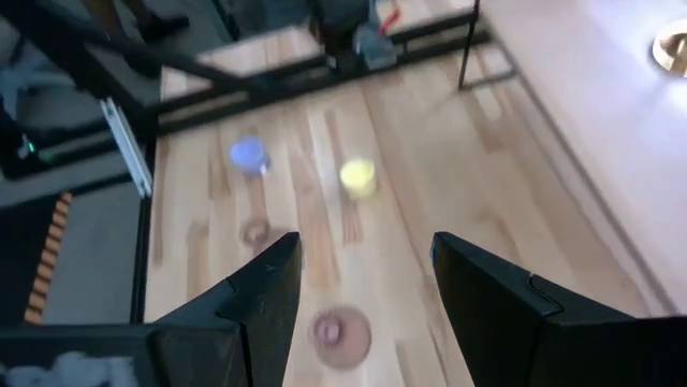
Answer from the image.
[request] remaining fingertip advance to the small blue candle @ (249, 156)?
[reply] 40.6 centimeters
[request] Need to know: does aligning with the small blue candle @ (249, 156) require a leftward move of the jaws?
[reply] yes
[request] If we only count the gripper's forward direction, how far is the yellow candle @ (356, 175) from the fingertips?
[reply] 35.0 centimeters
